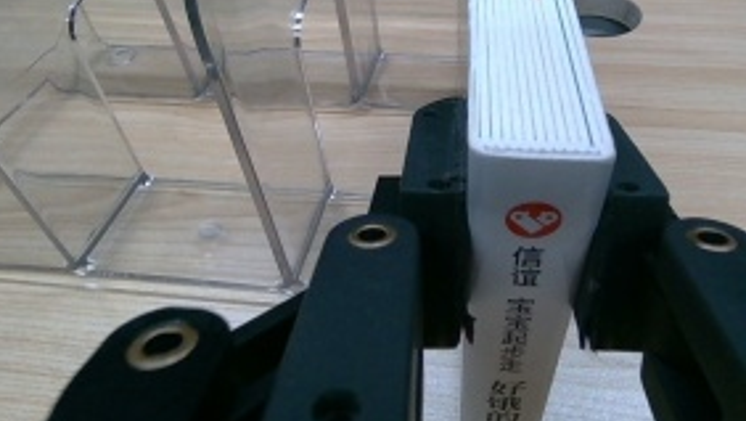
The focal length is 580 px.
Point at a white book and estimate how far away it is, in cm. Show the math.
Location: (538, 136)
Endpoints: (470, 129), (608, 130)
Size in pixels = √((608 − 470)² + (130 − 129)²) = 138 px
Real size ≈ 1.7 cm
Depth = focal length × real size ÷ size in pixels = 580 × 1.7 ÷ 138 = 7.1 cm
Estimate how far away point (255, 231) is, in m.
0.219
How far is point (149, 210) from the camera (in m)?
0.226
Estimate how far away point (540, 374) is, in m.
0.092
